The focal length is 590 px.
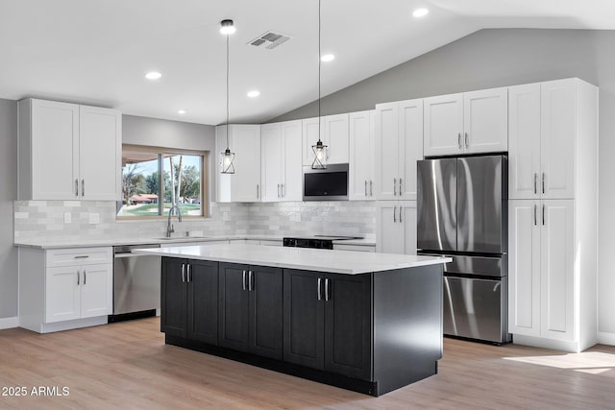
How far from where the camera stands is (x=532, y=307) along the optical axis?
5266mm

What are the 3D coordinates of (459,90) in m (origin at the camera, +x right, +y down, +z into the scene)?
(1.62, -1.22, 6.27)

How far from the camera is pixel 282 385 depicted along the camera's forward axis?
13.5 feet

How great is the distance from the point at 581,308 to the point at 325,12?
345cm

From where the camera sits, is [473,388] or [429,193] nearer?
[473,388]

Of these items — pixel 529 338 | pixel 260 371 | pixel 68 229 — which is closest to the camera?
pixel 260 371

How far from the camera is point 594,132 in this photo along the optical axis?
17.7ft

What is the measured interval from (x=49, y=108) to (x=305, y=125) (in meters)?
2.97

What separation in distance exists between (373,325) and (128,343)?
270cm

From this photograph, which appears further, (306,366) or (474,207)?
(474,207)

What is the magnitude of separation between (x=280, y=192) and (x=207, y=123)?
1.40 metres

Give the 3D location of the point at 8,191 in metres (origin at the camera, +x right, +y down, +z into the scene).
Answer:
(-3.12, -0.14, 6.12)

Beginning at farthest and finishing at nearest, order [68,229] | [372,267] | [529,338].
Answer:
[68,229] > [529,338] > [372,267]

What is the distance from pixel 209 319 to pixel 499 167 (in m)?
2.89

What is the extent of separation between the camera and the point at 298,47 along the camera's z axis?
5.96 meters

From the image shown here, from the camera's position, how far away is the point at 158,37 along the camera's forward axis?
5.28 meters

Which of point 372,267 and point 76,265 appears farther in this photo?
point 76,265

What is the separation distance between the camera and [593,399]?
150 inches

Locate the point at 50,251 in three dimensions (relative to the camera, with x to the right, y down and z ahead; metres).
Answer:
(-2.56, 0.46, 5.86)

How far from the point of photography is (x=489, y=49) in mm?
6043

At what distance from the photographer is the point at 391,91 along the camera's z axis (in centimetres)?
686

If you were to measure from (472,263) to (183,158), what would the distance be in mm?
4166

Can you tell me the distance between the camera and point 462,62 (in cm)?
626
